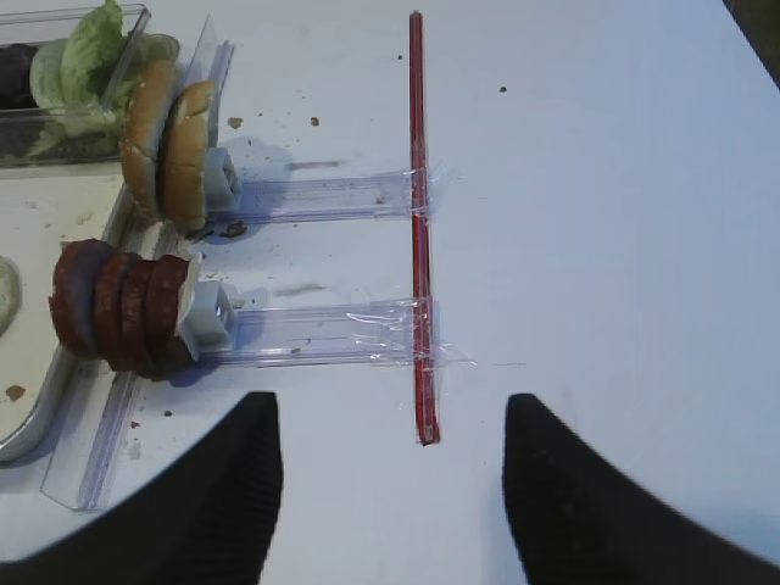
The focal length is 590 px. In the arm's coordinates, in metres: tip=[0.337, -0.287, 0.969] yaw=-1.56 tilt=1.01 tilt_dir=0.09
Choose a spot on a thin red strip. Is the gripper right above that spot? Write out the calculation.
Thin red strip: at (418, 218)
Going straight down, the gripper lands: below the image
Offset right in the image ≈ -0.003 m
Offset up in the image ≈ 0.216 m
Image right, in the arm's axes = (cos(yaw), sin(yaw)) = (cos(-1.56), sin(-1.56)) = (0.011, -1.000)
Image up, in the arm's axes = (-sin(yaw), cos(yaw)) = (1.000, 0.011)
Move = offset right × image right + offset up × image up = -0.003 × (0.011, -1.000) + 0.216 × (1.000, 0.011) = (0.216, 0.005) m
Target = tip + move = (0.337, -0.287) + (0.216, 0.005) = (0.553, -0.282) m
Distance to move = √(0.216² + 0.005²) = 0.216 m
Lined up (within 0.02 m)? 0.216 ≥ 0.02, so no
